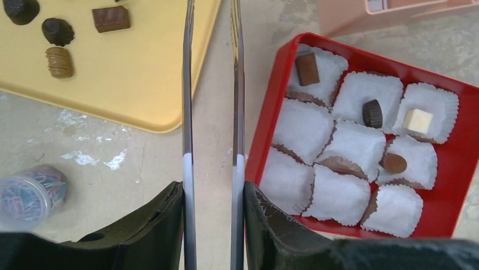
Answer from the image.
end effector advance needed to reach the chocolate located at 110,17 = 20.0 cm
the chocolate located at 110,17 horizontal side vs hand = Left
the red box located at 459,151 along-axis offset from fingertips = 12.5 cm
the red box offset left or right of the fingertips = 29.1 cm to the right
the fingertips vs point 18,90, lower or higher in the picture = Lower
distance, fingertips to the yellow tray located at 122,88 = 20.7 cm
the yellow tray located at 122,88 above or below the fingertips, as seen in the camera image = Above
